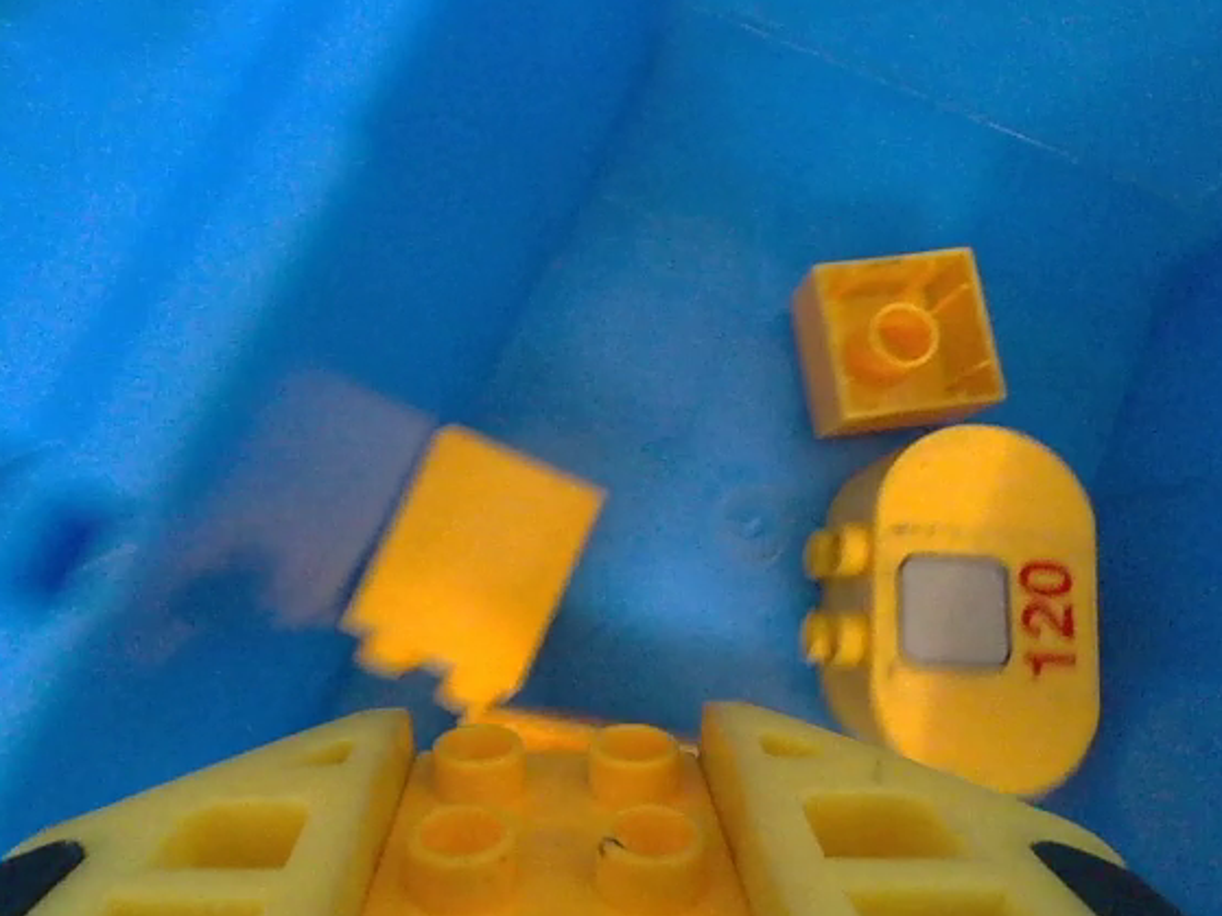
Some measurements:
Query: To centre the orange lego at pixel (897, 348) in the frame, would a left or right pan of the camera help?
(A) left (B) right
Result: (B) right
Query: If an object at the centre and the orange lego at pixel (897, 348) were listed from left to right, would the orange lego at pixel (897, 348) be listed before or after the centre object?
(A) before (B) after
Result: (B) after
